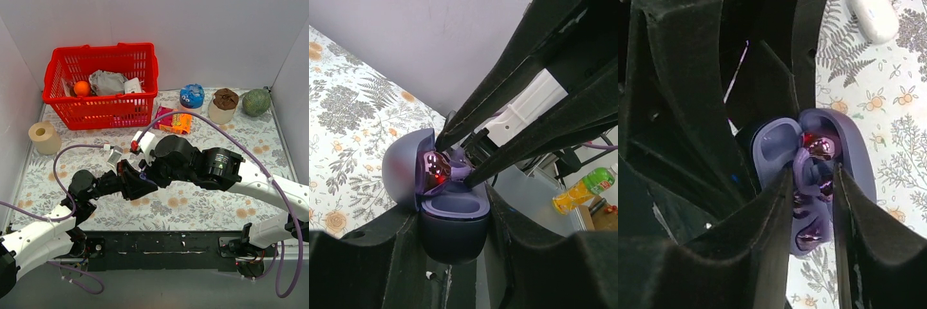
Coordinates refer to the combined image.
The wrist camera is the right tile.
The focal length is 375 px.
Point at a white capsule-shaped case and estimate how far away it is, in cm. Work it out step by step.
Position in the image: (875, 10)
Edges: (858, 22), (891, 5)
Apparent size = √((891 - 858)² + (22 - 5)²) = 37 px
Real size ≈ 4.0 cm
Distance = focal length × real size / apparent size = 375 × 4.0 / 37 = 40.5 cm
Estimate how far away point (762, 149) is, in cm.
14.8
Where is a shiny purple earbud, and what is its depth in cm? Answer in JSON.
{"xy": [814, 182], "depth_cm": 15.5}
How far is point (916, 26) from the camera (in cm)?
43.5
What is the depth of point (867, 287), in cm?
5.9
